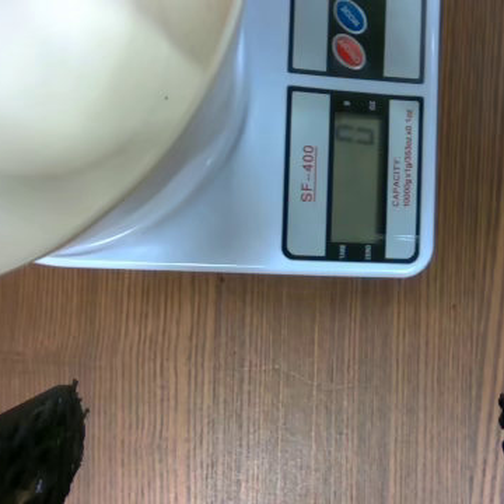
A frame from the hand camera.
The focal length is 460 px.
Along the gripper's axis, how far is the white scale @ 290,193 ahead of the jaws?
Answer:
about 9.9 cm
